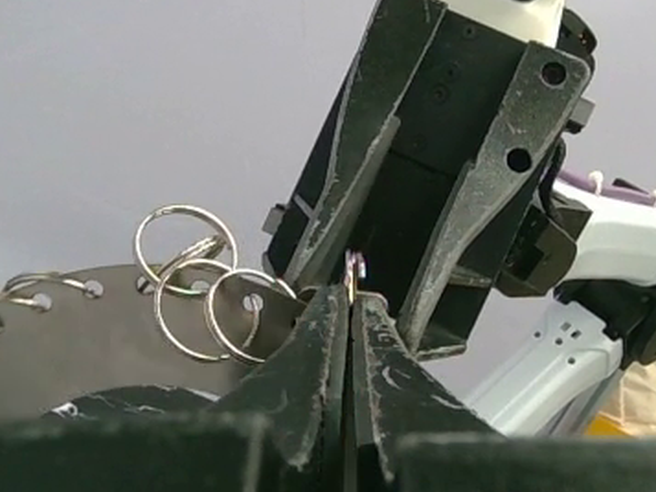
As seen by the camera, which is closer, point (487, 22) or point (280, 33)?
point (487, 22)

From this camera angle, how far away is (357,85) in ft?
0.711

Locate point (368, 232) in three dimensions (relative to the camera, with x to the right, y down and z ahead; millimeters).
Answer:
(14, -5, 242)

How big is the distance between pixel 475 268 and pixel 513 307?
0.640 m

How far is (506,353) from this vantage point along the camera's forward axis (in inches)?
33.92

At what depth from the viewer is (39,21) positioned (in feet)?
2.409

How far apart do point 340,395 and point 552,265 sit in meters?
0.286

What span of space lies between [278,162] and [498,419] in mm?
373

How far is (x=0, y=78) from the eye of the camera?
2.464ft

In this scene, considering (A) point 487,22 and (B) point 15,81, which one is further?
(B) point 15,81

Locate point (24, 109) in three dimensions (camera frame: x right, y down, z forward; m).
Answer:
(-0.317, -0.144, 0.760)

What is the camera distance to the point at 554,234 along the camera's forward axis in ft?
1.144

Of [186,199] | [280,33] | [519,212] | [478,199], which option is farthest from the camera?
[186,199]

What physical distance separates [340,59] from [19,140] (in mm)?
351

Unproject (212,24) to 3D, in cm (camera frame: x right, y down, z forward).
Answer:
(-11.8, -22.8, 73.3)

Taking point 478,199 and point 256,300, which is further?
point 478,199

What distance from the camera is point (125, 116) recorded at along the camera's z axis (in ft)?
2.497

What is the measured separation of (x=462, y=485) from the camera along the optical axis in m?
0.033

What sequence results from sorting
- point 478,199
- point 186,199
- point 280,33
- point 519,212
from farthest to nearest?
1. point 186,199
2. point 280,33
3. point 519,212
4. point 478,199

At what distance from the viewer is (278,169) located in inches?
30.56

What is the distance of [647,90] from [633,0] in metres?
0.097

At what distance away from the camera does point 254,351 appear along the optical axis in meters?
0.150

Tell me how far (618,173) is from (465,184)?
64.6 centimetres
